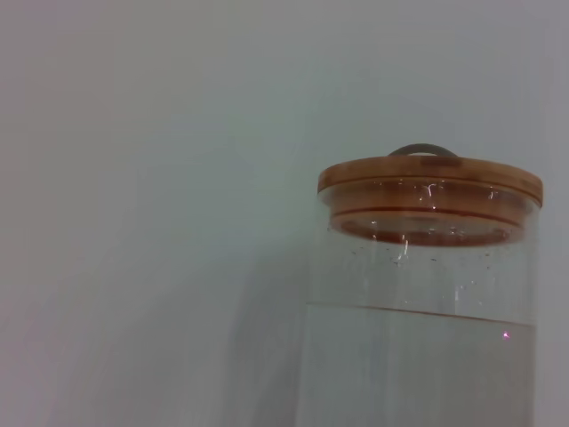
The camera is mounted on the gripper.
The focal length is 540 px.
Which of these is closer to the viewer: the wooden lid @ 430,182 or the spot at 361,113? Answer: the wooden lid @ 430,182
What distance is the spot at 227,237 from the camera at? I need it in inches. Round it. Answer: approx. 18in
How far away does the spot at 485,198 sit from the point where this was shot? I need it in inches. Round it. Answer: approx. 12in
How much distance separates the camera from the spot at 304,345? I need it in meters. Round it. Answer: approx. 0.45m
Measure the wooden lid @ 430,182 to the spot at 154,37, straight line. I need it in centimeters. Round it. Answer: approx. 30cm
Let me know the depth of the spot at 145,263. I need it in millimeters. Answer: approx. 451mm
